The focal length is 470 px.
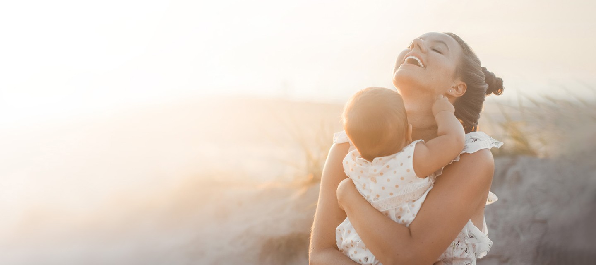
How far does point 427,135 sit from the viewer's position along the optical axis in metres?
2.67

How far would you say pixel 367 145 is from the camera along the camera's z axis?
2324mm

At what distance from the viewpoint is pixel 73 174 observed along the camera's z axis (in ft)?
30.8

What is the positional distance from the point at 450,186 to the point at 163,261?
4.58 meters

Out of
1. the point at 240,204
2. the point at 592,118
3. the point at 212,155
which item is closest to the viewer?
the point at 592,118

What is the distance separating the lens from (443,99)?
2.54 meters

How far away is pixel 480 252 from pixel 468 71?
103cm

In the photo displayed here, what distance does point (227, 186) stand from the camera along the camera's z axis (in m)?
6.51

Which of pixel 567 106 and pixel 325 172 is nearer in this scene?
pixel 325 172

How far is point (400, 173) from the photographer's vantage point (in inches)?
89.6

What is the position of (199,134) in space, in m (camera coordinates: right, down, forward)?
(-3.23, 0.07, 15.33)

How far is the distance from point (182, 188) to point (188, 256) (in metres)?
1.26

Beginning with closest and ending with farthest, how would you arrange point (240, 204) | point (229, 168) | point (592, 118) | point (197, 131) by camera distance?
point (592, 118)
point (240, 204)
point (229, 168)
point (197, 131)

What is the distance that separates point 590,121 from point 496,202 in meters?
1.43

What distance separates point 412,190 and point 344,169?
0.41 m

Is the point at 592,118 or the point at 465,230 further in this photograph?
the point at 592,118

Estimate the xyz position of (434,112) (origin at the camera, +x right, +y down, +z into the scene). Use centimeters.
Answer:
(73, -11, 252)

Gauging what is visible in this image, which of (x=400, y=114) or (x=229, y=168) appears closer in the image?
(x=400, y=114)

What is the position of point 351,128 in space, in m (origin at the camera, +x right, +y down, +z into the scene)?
(0.27, -0.02, 2.36)

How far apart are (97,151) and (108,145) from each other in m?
0.62

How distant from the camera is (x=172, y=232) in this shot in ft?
20.5

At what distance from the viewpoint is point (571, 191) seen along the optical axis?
4770 millimetres

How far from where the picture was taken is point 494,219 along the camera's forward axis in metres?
4.88
